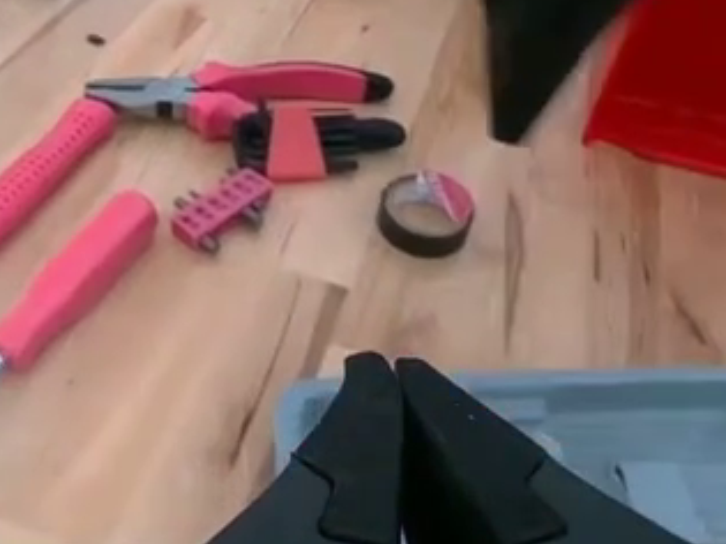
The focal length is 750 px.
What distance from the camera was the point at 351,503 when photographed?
6.5cm

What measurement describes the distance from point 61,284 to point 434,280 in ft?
0.52

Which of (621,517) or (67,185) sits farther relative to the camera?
(67,185)

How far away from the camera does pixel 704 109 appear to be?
416mm

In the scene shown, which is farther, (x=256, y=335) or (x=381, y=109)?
(x=381, y=109)

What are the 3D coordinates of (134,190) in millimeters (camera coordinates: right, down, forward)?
(-107, -38, 343)

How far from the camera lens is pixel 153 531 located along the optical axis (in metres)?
0.24

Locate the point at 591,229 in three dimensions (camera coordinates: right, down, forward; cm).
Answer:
(11.1, -2.1, 37.2)

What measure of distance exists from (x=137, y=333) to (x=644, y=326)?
218 mm

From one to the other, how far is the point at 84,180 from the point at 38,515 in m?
0.16

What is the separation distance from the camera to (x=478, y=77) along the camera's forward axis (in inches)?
17.60

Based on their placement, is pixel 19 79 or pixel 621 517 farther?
pixel 19 79

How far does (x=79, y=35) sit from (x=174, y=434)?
26.3cm

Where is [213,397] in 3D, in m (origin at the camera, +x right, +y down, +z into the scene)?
(-0.057, 0.047, 0.279)

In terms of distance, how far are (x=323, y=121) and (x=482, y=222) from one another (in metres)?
0.09

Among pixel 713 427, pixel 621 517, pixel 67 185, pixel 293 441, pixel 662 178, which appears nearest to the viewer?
pixel 621 517

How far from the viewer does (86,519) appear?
0.24 metres

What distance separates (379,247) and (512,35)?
0.12 m

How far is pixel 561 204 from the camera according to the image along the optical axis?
1.254 ft

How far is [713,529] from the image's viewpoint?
26.6cm

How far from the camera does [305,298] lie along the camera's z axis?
317 millimetres

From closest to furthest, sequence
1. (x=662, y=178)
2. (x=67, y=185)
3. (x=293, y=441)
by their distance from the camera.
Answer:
(x=293, y=441) < (x=67, y=185) < (x=662, y=178)

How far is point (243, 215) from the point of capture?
338 mm
